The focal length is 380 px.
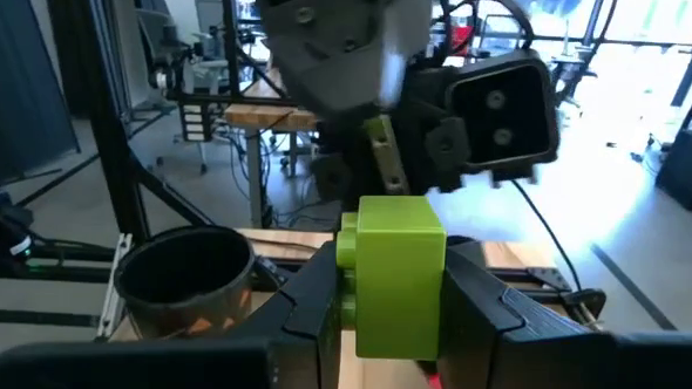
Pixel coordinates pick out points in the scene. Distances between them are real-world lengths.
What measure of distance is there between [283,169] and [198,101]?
4.690 feet

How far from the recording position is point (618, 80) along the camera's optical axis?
4320mm

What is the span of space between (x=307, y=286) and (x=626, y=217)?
334.5 cm

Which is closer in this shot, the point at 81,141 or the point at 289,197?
the point at 289,197

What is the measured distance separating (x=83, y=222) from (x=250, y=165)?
1.40 m

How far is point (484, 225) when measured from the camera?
2.57 meters

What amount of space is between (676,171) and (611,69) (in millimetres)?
1954

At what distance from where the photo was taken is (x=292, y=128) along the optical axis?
1628 millimetres

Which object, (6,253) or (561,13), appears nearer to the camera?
(6,253)

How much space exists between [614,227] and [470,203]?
964 mm

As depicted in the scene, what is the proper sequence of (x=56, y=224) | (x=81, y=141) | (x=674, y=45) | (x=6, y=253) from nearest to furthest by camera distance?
(x=6, y=253)
(x=56, y=224)
(x=81, y=141)
(x=674, y=45)

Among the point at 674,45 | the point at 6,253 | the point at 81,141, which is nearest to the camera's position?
the point at 6,253

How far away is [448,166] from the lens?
6.90 inches

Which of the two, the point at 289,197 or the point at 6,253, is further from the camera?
the point at 289,197

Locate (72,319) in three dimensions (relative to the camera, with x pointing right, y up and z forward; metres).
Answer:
(-1.193, -0.545, 1.666)

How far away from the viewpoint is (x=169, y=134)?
3.71m

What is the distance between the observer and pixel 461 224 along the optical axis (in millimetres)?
2573

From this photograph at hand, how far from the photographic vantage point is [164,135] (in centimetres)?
367.9

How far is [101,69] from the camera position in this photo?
1.601 ft

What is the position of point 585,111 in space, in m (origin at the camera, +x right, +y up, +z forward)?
(2.994, 1.032, 4.681)

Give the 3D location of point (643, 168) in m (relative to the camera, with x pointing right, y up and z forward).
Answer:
(2.820, 0.250, 3.538)

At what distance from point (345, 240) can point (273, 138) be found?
11.202ft

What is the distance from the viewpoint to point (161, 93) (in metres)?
1.54
